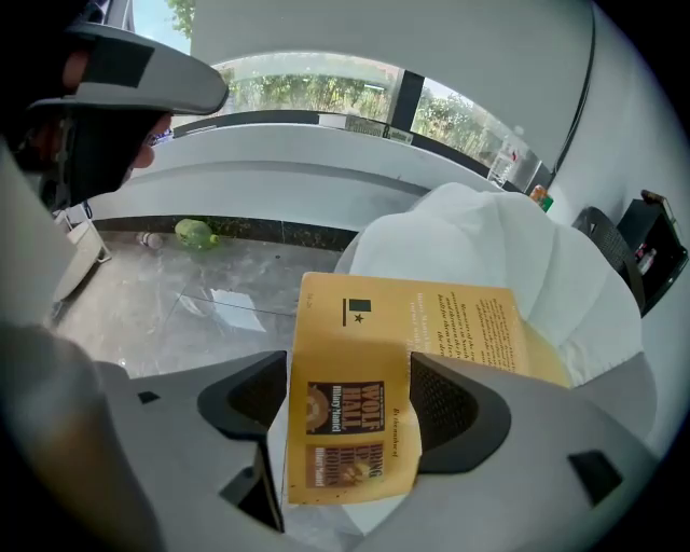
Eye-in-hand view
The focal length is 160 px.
- Please report the distance between the lens and the seat at [474, 249]. (in mm)
- Estimated at 184 mm.
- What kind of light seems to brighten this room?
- Daylight coming in through the windows.
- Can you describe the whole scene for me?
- A gripper holds a yellow book with its printed cover facing the camera, in front of a puffy white object. Behind it are a shiny grey floor and a low window with greenery outside. A few small items sit along the windowsill, and a dark chair is at the right.
- Depth ordering question: the spot at pixel [394, 142] in front of the spot at pixel [302, 189] relative to the camera? (yes/no)
- Yes.
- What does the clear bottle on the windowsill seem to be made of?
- Plastic
- Depth estimate for the spot at pixel [314, 149], please. (in mm)
- That's 331 mm.
- Distance of the spot at pixel [482, 208] from the lens in mm?
- The depth is 210 mm.
